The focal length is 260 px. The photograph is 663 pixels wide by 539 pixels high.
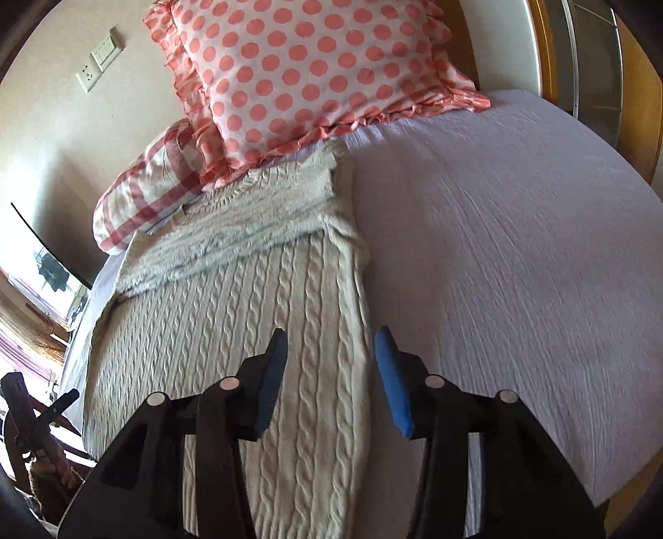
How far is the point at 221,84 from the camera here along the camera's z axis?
0.300m

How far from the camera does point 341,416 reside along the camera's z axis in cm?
15.4

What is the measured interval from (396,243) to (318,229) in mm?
80

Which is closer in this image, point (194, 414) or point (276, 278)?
point (194, 414)

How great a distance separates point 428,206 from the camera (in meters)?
0.227

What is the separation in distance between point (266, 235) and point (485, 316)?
9.07 inches

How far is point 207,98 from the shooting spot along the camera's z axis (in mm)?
348

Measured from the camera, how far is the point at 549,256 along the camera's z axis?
15.4 centimetres

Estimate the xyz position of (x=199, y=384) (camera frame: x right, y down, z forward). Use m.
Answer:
(-0.130, 0.114, 0.211)

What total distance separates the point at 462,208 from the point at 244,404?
23.1 centimetres

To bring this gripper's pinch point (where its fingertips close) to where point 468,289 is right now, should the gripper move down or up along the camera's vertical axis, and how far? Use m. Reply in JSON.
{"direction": "up", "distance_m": 0.022}

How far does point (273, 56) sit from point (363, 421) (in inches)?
17.51

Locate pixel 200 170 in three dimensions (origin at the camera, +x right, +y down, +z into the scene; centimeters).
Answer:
(-24.4, -18.8, 41.0)

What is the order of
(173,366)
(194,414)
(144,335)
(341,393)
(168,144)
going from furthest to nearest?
(168,144)
(144,335)
(173,366)
(341,393)
(194,414)

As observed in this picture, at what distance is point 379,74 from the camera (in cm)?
29.9

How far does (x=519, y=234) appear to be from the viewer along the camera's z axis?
0.579 feet

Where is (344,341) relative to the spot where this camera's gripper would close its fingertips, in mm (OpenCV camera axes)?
(10, 17, 59)

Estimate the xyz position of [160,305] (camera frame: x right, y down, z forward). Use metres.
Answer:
(-0.242, 0.050, 0.304)

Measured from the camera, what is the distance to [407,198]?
24.2cm

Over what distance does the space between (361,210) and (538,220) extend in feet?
0.594

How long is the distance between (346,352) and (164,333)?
9.59 inches

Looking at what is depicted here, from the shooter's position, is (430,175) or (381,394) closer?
(381,394)

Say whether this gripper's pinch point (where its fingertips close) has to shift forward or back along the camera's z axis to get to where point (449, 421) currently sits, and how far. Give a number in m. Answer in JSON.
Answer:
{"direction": "back", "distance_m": 0.071}

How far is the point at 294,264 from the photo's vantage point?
249mm

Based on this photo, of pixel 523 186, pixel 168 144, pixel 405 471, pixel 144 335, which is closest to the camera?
pixel 405 471

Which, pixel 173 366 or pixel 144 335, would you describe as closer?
pixel 173 366

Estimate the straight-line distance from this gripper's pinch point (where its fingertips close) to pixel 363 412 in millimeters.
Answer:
60
